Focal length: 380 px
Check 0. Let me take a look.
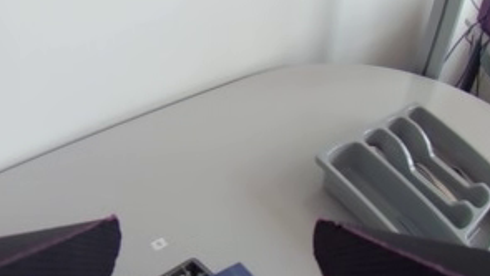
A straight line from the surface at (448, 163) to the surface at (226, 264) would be 44.3 centimeters long.
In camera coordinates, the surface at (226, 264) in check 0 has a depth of 46.8 centimeters.
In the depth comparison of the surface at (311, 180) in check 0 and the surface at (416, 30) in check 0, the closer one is the surface at (311, 180) in check 0.
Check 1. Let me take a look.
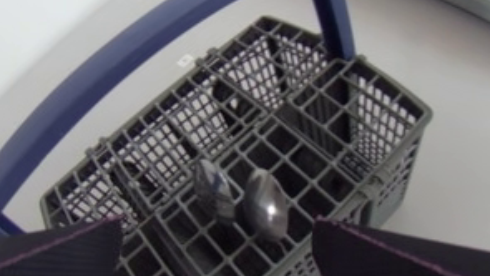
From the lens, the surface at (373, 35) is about 40.0 centimeters away.
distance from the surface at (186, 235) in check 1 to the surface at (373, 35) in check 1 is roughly 31.6 centimeters
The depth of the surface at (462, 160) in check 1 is 29.3 centimeters.
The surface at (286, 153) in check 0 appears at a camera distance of 63.6 centimeters.
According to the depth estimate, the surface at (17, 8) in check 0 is 44.7 centimeters from the camera.
